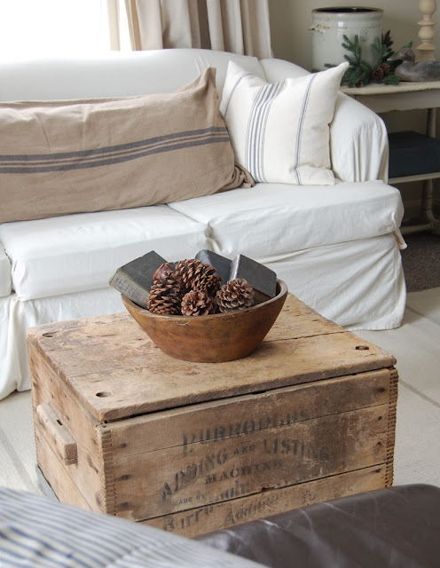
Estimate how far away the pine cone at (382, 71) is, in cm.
292.8
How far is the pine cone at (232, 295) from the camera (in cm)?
120.3
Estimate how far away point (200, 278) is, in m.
1.243
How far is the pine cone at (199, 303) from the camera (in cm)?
119.4
